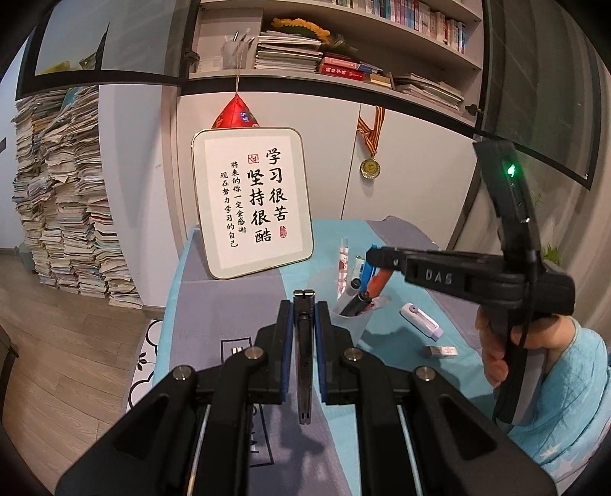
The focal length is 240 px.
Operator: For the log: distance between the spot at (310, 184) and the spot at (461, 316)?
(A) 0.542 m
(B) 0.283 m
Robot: A
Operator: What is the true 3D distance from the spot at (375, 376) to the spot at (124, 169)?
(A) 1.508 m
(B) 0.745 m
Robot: B
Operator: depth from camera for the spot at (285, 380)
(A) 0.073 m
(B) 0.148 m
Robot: A
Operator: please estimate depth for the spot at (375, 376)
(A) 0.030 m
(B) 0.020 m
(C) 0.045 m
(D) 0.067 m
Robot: D
